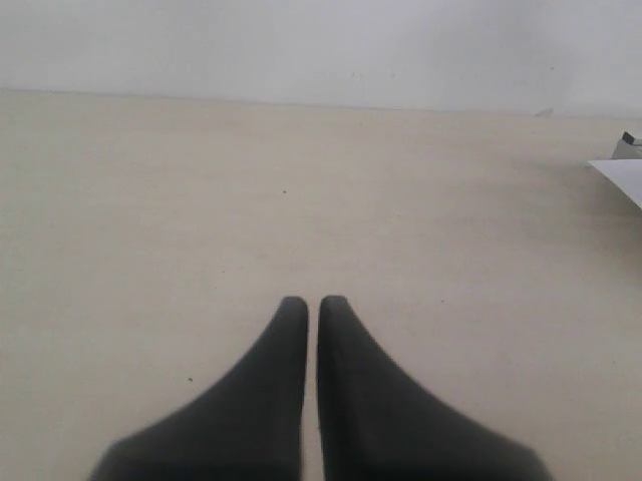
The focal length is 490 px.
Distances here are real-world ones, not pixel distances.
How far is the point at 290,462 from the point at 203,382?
272 millimetres

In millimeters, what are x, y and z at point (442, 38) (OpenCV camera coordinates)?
(160, -233, 643)

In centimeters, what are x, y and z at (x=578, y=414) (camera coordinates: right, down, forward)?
(15.6, 11.8, 30.0)

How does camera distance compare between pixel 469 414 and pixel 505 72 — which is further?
pixel 505 72

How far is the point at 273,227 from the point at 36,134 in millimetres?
326

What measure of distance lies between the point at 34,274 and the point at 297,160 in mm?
281

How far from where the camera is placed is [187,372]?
0.311 metres

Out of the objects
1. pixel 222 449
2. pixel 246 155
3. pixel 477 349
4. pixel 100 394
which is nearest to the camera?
pixel 222 449

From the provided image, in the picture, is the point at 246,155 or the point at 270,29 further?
the point at 270,29

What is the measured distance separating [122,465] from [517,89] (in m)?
0.732

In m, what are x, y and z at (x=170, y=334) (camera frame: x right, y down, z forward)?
(-0.101, 0.078, 0.335)

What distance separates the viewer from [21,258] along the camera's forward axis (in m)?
0.393

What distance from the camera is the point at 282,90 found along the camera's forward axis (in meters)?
0.680

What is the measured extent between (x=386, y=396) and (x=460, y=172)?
1.666ft

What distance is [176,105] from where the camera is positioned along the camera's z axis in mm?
664

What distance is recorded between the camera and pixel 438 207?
0.488 metres

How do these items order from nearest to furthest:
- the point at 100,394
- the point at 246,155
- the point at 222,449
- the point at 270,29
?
the point at 222,449, the point at 100,394, the point at 246,155, the point at 270,29

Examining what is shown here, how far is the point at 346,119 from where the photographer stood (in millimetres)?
659

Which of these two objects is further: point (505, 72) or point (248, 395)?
point (505, 72)

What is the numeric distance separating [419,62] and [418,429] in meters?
0.656

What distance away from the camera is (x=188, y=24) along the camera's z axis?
622mm

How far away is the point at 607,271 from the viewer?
42.0 centimetres

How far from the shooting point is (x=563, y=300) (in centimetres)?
38.5
